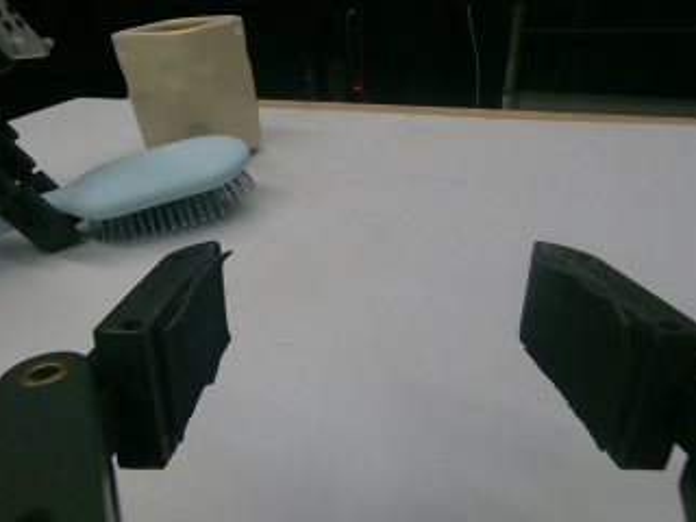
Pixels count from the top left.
**Question:** Has the spot at (412, 29) got more than 4.3 m of space between it and the camera?
**Answer:** No.

**Question:** From the camera's point of view, how much farther is the spot at (464, 270) than the spot at (503, 488)?
**Answer:** About 0.097 m.

**Question:** Which is closer to where the photo was taken from, the spot at (590, 162) or the spot at (673, 412)?
**Answer:** The spot at (673, 412).

